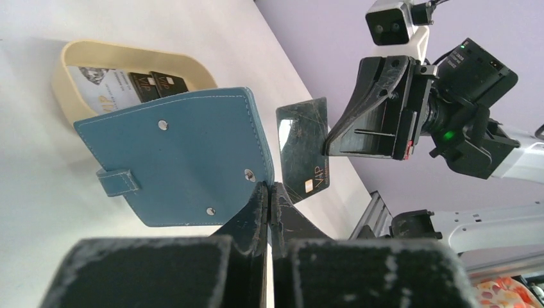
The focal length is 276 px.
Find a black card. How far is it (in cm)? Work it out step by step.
Pixel: (303, 146)
Edge pixels: (300, 102), (309, 196)
Size in the image = √((309 − 300)² + (196 − 102)²) = 94 px
Actual size ≈ 8.3 cm
Depth = focal length × actual size ÷ size in the image = 276 × 8.3 ÷ 94 = 24.4 cm
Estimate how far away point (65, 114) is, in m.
0.251
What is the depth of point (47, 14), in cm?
29.6
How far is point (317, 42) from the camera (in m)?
0.810
